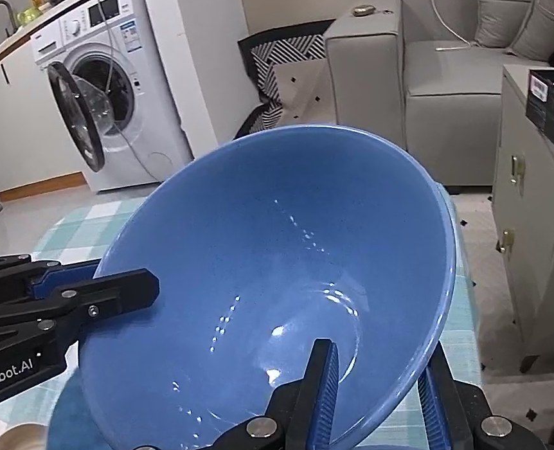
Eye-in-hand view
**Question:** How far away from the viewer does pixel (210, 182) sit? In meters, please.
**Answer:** 0.214

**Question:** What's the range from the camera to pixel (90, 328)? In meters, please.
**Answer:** 0.163

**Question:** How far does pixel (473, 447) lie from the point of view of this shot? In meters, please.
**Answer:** 0.063

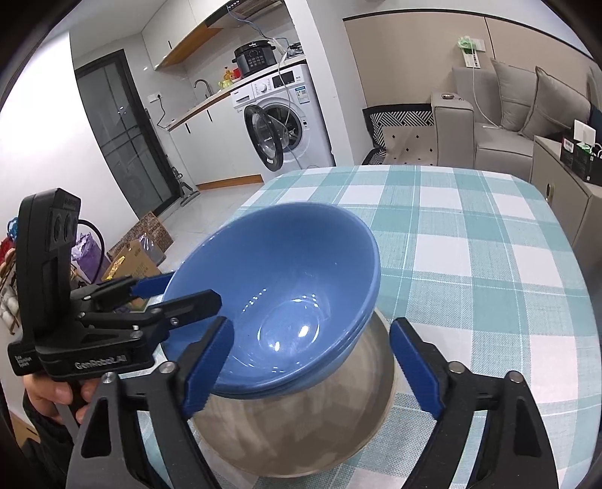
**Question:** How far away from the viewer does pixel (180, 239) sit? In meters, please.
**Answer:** 1.625

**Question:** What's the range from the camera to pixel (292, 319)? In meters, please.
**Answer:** 0.202

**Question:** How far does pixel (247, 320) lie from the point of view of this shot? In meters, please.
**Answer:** 0.206

